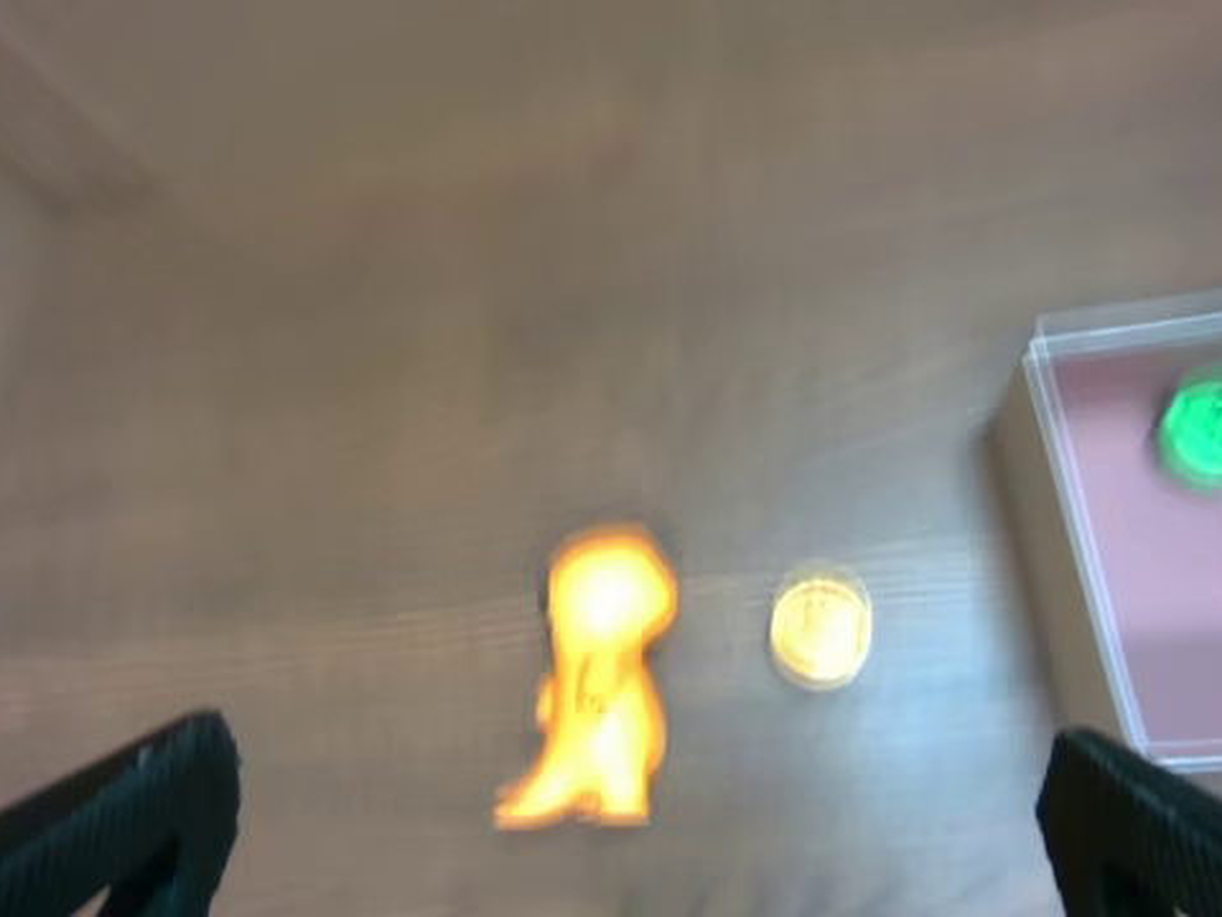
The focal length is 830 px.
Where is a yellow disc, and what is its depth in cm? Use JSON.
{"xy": [826, 612], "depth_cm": 43.1}
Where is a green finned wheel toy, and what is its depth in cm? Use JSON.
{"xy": [1220, 421], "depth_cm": 42.7}
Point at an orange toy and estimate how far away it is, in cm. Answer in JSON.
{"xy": [599, 709], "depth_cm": 39.0}
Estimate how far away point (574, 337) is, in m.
0.548
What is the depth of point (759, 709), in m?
0.442
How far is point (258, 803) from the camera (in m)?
0.473
